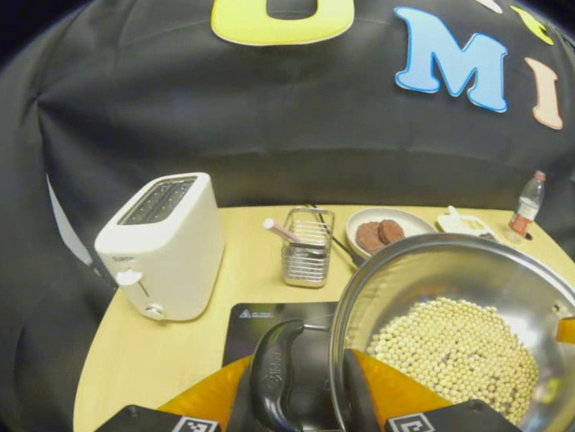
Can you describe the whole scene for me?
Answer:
A light wooden table stands in front of a dark fabric backdrop decorated with large colourful letters. On it are a white toaster, a metal wire basket, a plate with dark reddish-brown round items and a bottle with a red cap. In the foreground, a shiny metal pot holds many small pale bead-like pieces, next to a black handle and the orange fingers of the gripper.
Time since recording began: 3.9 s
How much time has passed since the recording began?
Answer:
3.9 seconds have passed since the recording began.
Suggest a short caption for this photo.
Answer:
A gripper's view of a tabletop kitchen setup with a toaster and a metal pot.
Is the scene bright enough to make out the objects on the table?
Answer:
Yes, the tabletop is well lit and the objects on it are easy to make out.
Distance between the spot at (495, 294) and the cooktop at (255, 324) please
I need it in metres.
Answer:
Approx. 0.296 metres.
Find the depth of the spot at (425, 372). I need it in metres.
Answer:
Approx. 0.137 metres.
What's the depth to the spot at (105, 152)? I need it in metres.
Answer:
Approx. 0.512 metres.
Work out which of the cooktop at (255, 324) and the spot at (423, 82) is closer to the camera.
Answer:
The cooktop at (255, 324).
